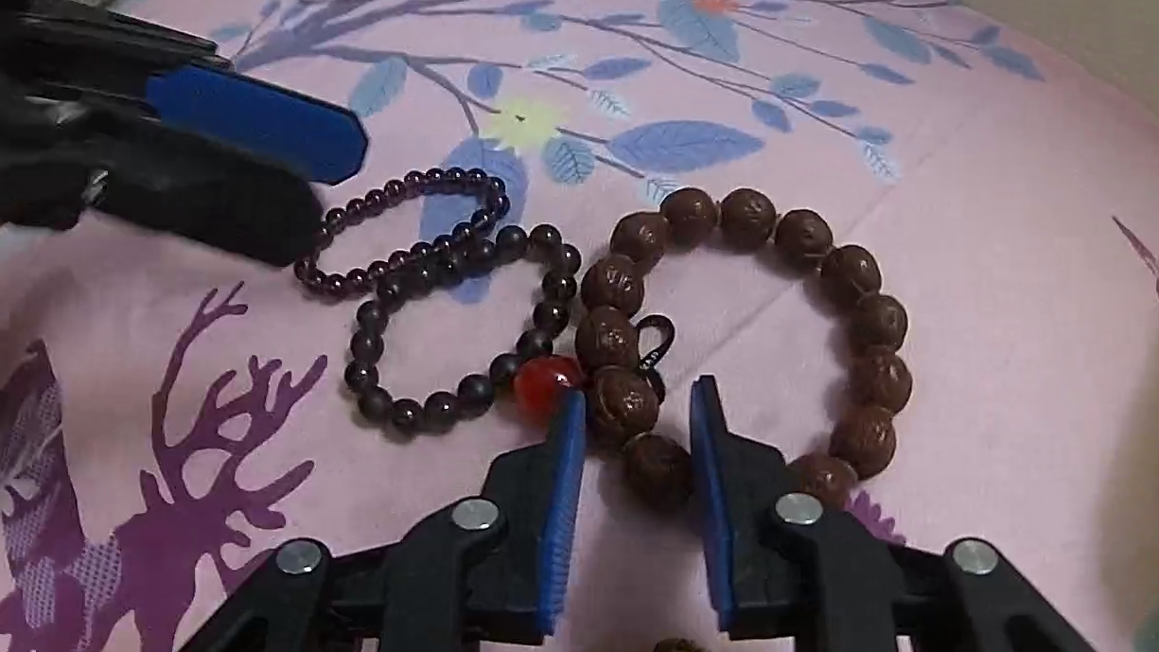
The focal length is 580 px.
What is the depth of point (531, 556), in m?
0.073
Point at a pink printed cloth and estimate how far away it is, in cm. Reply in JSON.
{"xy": [149, 425], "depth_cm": 12.7}
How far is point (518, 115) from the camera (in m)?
0.213
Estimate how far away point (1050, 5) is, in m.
0.252
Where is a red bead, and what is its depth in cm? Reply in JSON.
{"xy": [543, 378], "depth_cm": 13.1}
